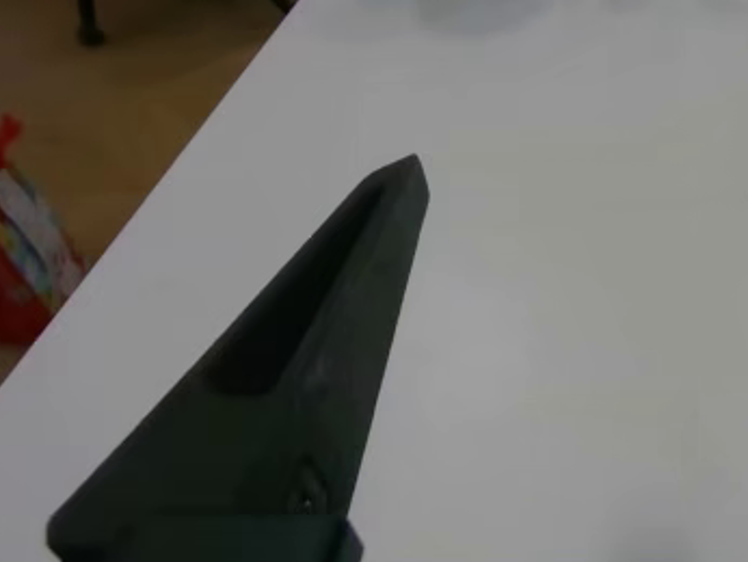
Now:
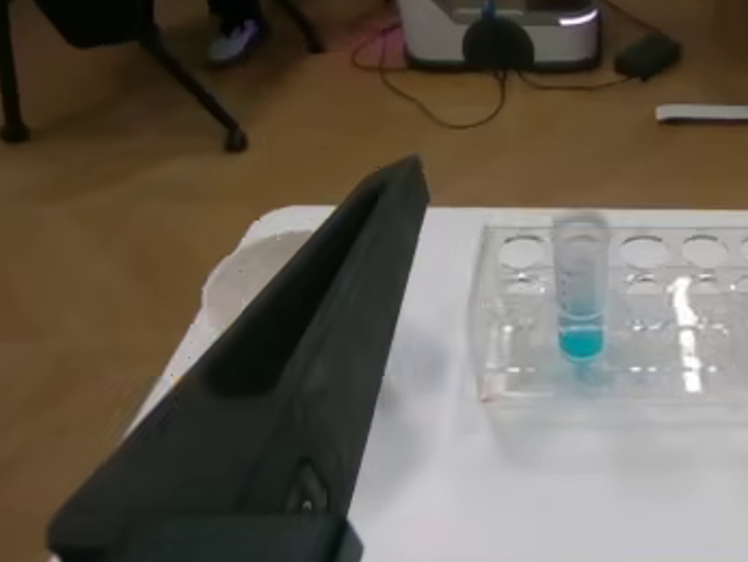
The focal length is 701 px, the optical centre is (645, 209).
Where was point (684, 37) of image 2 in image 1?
out of view
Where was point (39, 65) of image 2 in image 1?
out of view
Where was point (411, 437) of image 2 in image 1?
out of view
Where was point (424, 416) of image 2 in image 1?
out of view
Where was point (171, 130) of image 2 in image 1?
[238, 26]
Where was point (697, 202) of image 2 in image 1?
hidden
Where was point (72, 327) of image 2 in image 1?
hidden
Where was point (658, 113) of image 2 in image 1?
out of view
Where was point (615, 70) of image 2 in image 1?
out of view
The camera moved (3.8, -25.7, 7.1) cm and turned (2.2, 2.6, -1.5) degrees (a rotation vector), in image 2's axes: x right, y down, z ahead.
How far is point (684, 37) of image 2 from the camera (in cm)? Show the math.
Match in image 1: out of view, so can't triangulate
Depth: about 228.2 cm
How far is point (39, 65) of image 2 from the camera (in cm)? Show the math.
Match in image 1: out of view, so can't triangulate
Depth: about 200.2 cm
